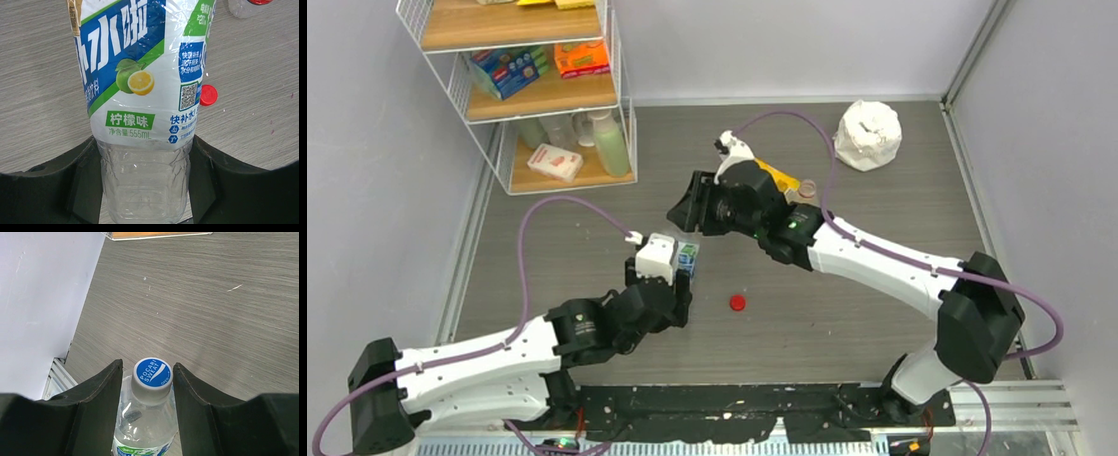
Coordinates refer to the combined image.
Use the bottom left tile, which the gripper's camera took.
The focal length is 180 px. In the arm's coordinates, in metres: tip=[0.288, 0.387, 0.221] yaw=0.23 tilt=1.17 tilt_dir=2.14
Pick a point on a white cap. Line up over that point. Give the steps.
White cap: at (152, 373)
Going straight down, the gripper lands at: (146, 365)
Error right in the image ≈ 0.014 m
Error up in the image ≈ -0.007 m
Image right, in the arm's axes = (cos(yaw), sin(yaw)) = (cos(0.23), sin(0.23)) = (0.974, 0.228)
Image up, in the arm's axes = (-sin(yaw), cos(yaw)) = (-0.228, 0.974)
Move = error right * image right + error up * image up = 0.014 * (0.974, 0.228) + (-0.007) * (-0.228, 0.974) = (0.015, -0.004) m
New position = tip + move = (0.288, 0.387) + (0.015, -0.004) = (0.303, 0.383) m
Distance to move = sqrt(0.015^2 + (-0.004)^2) = 0.016 m
Lined up to begin with (within 0.02 m)? 0.016 < 0.02, so yes
